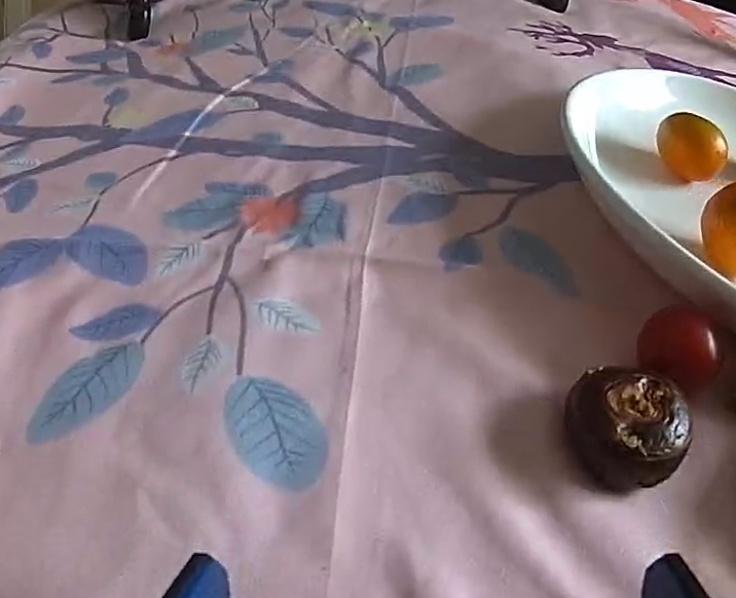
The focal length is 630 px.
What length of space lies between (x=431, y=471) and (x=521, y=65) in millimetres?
306

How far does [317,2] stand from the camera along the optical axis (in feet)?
1.538

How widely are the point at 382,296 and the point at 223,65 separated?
0.786 feet

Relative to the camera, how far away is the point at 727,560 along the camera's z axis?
5.95 inches

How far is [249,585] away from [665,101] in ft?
1.115

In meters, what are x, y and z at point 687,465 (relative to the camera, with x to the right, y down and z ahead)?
(0.101, 0.051, 0.176)

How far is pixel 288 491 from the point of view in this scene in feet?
0.539

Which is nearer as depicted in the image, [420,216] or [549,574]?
[549,574]

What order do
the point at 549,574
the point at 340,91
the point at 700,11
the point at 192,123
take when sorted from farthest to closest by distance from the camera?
1. the point at 700,11
2. the point at 340,91
3. the point at 192,123
4. the point at 549,574

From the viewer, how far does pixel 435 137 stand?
312mm

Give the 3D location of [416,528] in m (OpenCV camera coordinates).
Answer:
(0.012, 0.060, 0.159)

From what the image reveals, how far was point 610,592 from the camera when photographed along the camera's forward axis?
0.146 meters

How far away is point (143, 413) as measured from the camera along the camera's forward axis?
18.1 centimetres

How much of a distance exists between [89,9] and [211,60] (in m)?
0.192

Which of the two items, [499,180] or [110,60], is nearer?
[499,180]

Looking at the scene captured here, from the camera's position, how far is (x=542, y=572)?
150 millimetres

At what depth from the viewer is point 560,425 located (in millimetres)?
186

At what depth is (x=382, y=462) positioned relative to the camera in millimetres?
173

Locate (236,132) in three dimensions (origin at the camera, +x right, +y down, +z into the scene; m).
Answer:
(-0.068, -0.087, 0.313)

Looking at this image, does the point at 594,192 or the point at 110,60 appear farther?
the point at 110,60

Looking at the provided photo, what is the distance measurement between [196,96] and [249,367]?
21.6 centimetres

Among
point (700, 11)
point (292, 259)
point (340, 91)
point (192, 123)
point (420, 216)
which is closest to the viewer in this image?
point (292, 259)

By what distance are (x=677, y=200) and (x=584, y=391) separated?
0.508 ft
